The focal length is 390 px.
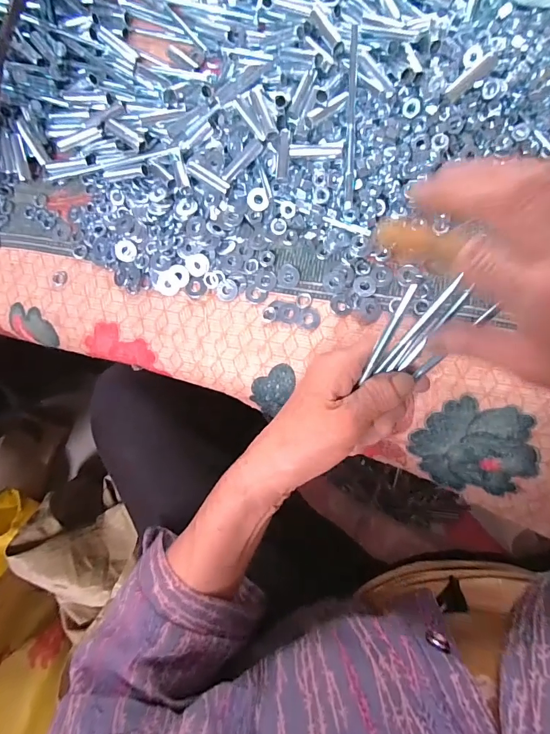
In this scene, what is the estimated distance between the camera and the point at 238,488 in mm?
263

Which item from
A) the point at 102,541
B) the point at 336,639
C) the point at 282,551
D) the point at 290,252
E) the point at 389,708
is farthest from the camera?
the point at 102,541

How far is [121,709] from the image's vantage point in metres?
0.259

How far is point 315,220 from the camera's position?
1.041ft

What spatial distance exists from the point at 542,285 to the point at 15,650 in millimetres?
833

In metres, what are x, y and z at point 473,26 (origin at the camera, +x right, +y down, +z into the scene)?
(0.163, -0.280, 0.295)

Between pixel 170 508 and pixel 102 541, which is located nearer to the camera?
pixel 170 508

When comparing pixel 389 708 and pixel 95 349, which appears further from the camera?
pixel 95 349

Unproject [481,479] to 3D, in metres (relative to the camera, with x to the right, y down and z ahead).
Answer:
(0.167, 0.089, 0.325)

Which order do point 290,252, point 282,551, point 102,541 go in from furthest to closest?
1. point 102,541
2. point 282,551
3. point 290,252

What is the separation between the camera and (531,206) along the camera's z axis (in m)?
0.169

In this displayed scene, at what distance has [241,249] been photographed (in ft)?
1.111

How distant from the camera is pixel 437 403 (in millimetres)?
303

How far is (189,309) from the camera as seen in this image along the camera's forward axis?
0.341 meters

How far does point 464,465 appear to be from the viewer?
12.65 inches

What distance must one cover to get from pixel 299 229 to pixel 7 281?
28.2 centimetres

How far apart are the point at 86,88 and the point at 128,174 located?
0.106 metres

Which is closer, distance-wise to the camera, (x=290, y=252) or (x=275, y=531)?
(x=290, y=252)

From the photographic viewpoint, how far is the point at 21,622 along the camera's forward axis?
0.662 meters

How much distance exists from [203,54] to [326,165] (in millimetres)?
185

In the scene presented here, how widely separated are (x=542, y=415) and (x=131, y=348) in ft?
1.093

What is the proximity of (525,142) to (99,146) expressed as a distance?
0.378 metres

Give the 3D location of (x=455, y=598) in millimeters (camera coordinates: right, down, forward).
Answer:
(136, 172, 314)
